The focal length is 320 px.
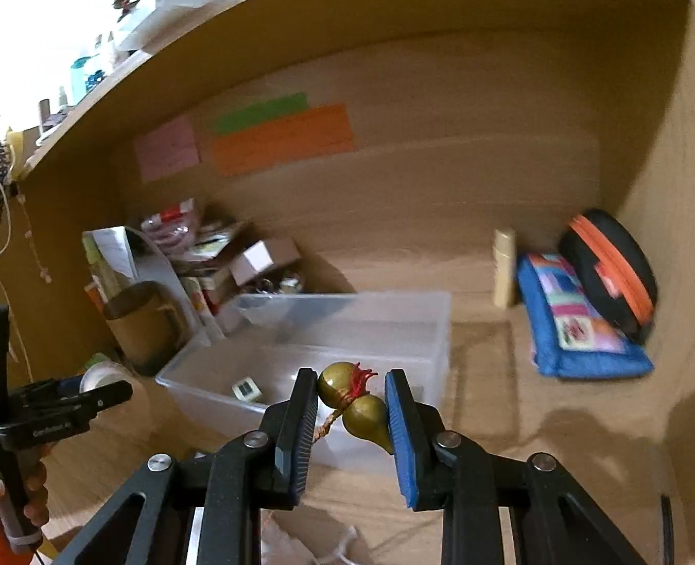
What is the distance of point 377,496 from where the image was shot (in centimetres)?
20.2

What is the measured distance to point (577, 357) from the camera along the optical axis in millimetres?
213

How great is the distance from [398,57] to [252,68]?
167 millimetres

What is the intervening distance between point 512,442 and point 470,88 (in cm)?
36.4

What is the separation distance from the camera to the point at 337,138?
1.211ft

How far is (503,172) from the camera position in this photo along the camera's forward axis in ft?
1.095

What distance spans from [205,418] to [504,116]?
458 mm

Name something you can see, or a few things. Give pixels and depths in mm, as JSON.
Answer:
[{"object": "blue pouch", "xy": [580, 320], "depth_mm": 232}, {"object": "white drawstring bag", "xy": [281, 562], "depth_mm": 133}, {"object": "beige tube", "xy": [504, 268], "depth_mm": 343}, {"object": "bin", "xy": [420, 314], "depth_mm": 312}, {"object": "black-and-orange case", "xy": [616, 273], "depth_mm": 205}, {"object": "gold gourd charm", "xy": [356, 405], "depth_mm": 106}]

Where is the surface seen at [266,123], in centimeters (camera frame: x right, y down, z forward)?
(-10.6, -21.3, 37.8)

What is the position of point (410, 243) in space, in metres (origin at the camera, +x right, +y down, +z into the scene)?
(0.082, -0.051, 0.414)

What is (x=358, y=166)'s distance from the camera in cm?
38.2

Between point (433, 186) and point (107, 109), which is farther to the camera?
point (433, 186)

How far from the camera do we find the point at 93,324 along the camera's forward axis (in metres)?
0.426

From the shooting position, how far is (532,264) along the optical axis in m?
0.326

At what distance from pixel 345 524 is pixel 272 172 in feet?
1.354

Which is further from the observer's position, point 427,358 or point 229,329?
point 229,329

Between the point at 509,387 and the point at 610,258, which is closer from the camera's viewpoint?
the point at 610,258

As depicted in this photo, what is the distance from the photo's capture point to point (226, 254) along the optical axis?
0.415 meters
